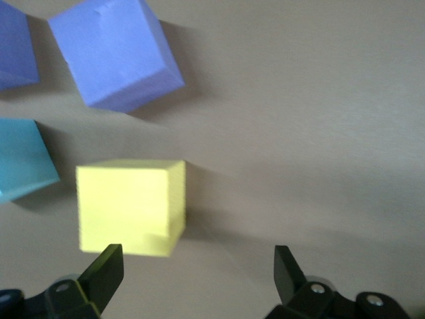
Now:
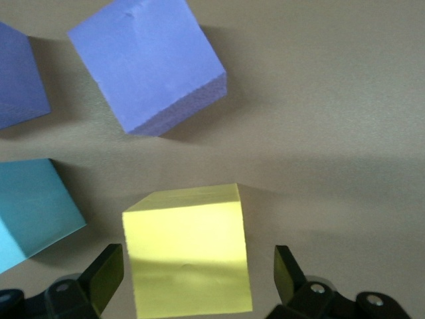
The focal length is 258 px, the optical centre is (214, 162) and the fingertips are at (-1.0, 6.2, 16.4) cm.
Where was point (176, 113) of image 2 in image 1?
[134, 95]
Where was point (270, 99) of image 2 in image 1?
[221, 93]
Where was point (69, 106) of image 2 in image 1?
[55, 79]
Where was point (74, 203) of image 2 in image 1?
[51, 159]
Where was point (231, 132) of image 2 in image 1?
[185, 117]
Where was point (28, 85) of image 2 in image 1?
[21, 57]
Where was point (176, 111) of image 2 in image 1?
[133, 94]
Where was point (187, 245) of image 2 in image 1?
[124, 200]
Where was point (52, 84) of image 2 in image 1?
[43, 58]
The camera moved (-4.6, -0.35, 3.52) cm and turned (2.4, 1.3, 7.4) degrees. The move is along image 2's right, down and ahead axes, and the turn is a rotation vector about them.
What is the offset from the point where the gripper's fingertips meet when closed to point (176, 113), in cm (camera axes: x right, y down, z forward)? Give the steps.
In image 1: (134, 95)
Lens distortion: small
With the camera's turn undone = (134, 95) rotated by (-2.4, -1.3, -7.4) degrees = (121, 117)
Disparity in x = 121 − 176 = -55 px
Pixels from centre = 121 − 214 = -93 px
Depth = (focal length × move right − pixels from centre × move ahead) / disparity = (258 × (-4.6) − (-93) × 3.52) / (-55) = (-1186.8 − (-327.36)) / (-55) = -859.44 / (-55) = 15.6 cm
Right of the camera = (x − centre x) × depth / focal length = (176 − 214) × 15.6 / 258 = -2.3 cm
Down from the camera = (y − centre y) × depth / focal length = (113 − 162) × 15.6 / 258 = -3.0 cm
Offset = (right, down, depth) − fingertips = (-2.3, -3.0, 15.6) − (-1.0, 6.2, 16.4) = (-1.3, -9.2, -0.8) cm
Between the fingers? no
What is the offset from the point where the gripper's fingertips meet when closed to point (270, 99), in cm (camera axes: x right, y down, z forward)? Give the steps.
In image 1: (221, 93)
Lens distortion: small
With the camera's turn undone = (221, 93) rotated by (-2.4, -1.3, -7.4) degrees = (207, 104)
Disparity in x = 207 − 270 = -63 px
Pixels from centre = 207 − 214 = -7 px
Depth = (focal length × move right − pixels from centre × move ahead) / disparity = (258 × (-4.6) − (-7) × 3.52) / (-63) = (-1186.8 − (-24.64)) / (-63) = -1162.16 / (-63) = 18.4 cm
Right of the camera = (x − centre x) × depth / focal length = (270 − 214) × 18.4 / 258 = 4.0 cm
Down from the camera = (y − centre y) × depth / focal length = (99 − 162) × 18.4 / 258 = -4.5 cm
Offset = (right, down, depth) − fingertips = (4.0, -4.5, 18.4) − (-1.0, 6.2, 16.4) = (5.0, -10.7, 2.0) cm
Between the fingers? no
